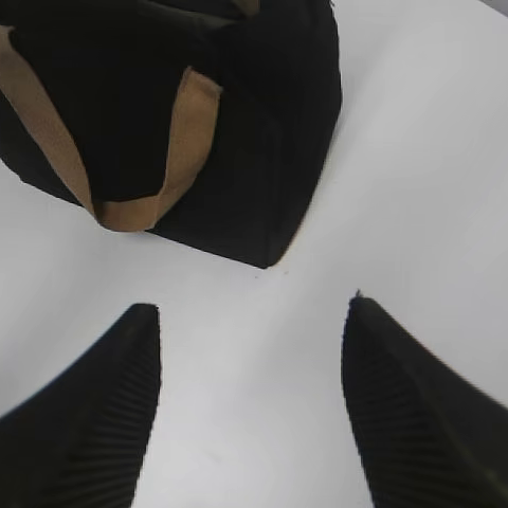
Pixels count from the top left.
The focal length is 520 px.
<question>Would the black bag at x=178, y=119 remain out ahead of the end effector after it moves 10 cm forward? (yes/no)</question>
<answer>yes</answer>
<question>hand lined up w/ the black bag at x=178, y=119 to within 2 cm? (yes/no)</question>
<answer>no</answer>
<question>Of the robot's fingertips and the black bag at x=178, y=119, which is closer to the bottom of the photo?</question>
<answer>the robot's fingertips</answer>
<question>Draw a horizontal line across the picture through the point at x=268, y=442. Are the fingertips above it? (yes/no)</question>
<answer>yes</answer>
